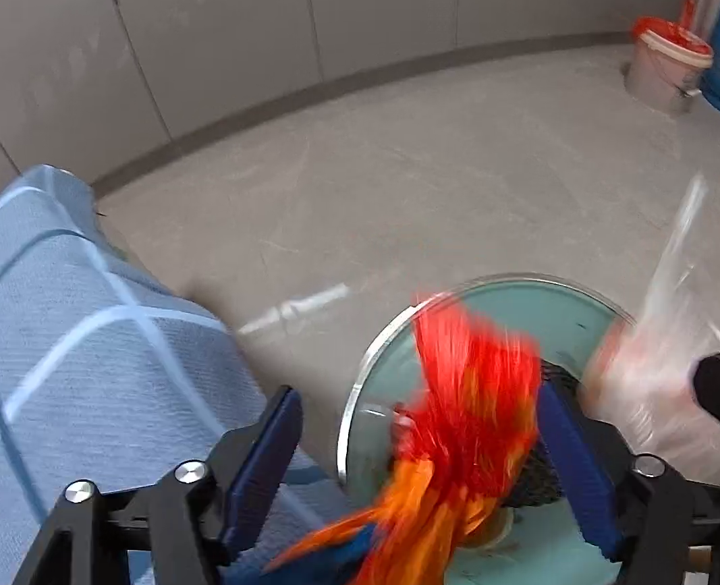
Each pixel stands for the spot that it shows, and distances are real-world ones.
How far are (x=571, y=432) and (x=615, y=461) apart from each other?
0.050 ft

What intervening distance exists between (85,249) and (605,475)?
275mm

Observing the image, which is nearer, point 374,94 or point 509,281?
point 509,281

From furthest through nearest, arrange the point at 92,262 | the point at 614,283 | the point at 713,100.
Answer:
the point at 713,100
the point at 614,283
the point at 92,262

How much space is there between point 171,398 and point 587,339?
0.27 m

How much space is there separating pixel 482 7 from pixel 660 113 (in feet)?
2.13

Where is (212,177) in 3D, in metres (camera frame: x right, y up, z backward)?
(-0.377, 0.282, -0.975)

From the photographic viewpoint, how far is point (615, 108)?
98.2 cm

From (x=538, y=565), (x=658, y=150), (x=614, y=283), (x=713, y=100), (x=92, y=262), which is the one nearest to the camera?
(x=92, y=262)

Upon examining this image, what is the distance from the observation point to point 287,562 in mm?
113

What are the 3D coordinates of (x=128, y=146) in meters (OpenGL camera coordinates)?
(-0.609, 0.365, -0.909)

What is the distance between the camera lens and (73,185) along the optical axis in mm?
342

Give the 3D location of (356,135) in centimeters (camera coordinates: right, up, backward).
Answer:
(-1.5, 39.1, -99.2)

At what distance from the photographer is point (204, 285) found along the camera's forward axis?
2.645 feet

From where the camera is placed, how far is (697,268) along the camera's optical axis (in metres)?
0.68

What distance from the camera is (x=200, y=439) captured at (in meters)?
0.14

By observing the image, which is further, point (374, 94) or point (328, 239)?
point (374, 94)

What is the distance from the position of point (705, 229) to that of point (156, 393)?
108.0 cm

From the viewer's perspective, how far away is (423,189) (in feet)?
2.86

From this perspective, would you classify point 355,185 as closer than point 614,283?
No

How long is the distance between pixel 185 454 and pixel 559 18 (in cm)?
149.9

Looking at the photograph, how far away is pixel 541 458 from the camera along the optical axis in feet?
0.84

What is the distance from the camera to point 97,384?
0.15 meters
